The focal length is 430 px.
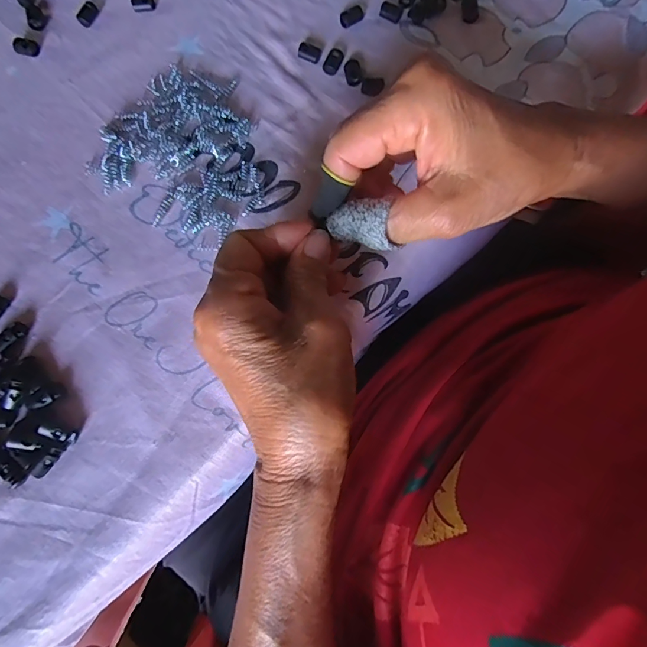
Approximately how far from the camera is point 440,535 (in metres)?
0.176

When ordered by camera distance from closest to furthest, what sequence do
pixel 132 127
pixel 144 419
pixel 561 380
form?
1. pixel 561 380
2. pixel 144 419
3. pixel 132 127

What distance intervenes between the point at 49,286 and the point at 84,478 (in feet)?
0.388

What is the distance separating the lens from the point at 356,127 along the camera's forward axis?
19.5 cm

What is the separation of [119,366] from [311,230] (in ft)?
0.462

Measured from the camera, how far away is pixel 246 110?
0.941 feet

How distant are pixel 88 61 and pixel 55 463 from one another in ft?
0.881

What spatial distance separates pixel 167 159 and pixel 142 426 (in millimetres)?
170

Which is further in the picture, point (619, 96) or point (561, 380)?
point (619, 96)

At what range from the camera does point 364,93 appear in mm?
290

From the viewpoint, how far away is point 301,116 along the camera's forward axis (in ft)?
0.946

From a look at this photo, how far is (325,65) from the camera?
0.291 meters

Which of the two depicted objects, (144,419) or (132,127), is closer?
(144,419)

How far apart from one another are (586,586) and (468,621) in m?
0.044

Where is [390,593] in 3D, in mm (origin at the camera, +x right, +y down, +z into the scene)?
(32, 130, 212)

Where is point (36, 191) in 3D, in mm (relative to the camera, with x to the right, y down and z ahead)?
(-189, -87, 271)

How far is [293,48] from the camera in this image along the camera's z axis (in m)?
0.294

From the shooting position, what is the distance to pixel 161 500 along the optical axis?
239 millimetres

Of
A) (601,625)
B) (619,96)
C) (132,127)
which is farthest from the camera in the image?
(619,96)

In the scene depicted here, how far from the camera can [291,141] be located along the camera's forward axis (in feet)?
0.932

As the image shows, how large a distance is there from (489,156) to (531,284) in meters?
0.121

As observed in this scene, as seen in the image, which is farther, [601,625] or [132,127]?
[132,127]

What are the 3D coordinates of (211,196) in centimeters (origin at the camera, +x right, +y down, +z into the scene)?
(-7.2, -8.2, 27.1)
